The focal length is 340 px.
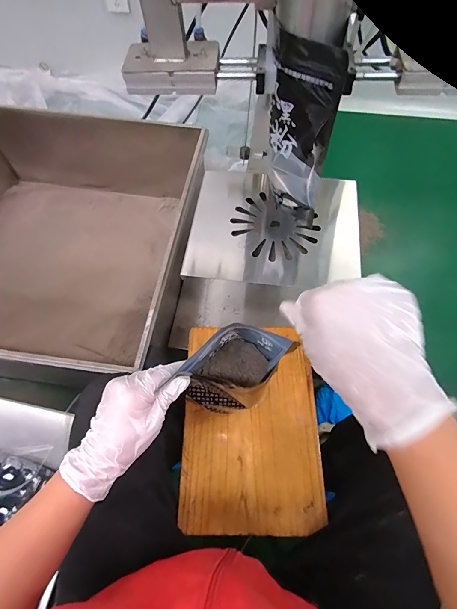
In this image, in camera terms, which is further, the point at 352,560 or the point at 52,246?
the point at 52,246

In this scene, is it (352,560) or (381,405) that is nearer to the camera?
(381,405)

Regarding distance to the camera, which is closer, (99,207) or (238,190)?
(238,190)

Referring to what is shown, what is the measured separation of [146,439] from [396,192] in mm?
1271

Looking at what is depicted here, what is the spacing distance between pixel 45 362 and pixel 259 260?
485mm

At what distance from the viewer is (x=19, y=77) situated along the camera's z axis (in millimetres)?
1687

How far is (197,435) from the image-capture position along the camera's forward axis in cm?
52.5

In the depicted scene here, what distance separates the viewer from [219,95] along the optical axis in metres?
1.540

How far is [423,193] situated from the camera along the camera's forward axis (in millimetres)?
1198

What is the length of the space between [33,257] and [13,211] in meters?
0.203

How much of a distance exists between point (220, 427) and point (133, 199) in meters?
0.991

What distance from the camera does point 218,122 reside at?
161.0 cm

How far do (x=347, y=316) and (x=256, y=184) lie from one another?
549mm

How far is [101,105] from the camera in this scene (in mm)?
1649

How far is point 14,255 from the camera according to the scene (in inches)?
43.69

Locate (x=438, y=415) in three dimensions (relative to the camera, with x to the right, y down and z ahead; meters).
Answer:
(0.125, 0.066, 0.201)

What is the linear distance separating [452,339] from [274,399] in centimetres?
89.9

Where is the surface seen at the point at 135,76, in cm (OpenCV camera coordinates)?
(-11.0, -26.8, 39.7)

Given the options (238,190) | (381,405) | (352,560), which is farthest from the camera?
(238,190)

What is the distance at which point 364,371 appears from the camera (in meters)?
0.214

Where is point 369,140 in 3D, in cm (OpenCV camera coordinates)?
(50.6, -58.8, 121.2)

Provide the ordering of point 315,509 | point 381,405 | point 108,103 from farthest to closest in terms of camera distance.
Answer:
point 108,103, point 315,509, point 381,405

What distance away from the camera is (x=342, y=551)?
403mm
